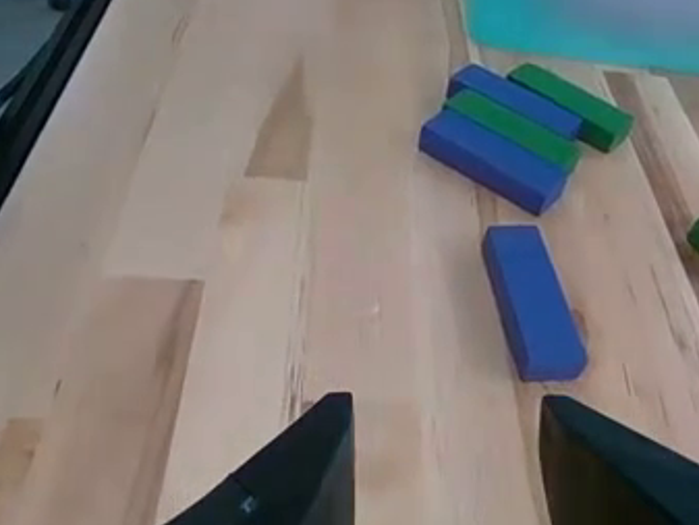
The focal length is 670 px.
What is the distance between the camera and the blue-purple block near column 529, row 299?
27.5 cm
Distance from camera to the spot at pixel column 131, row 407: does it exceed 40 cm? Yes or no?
no
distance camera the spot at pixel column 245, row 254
30.2 cm
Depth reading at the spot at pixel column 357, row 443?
23.9 cm
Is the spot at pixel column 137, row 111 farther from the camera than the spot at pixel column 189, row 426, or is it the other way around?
the spot at pixel column 137, row 111
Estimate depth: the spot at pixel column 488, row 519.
22.0 cm
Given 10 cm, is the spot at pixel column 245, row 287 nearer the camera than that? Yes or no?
no
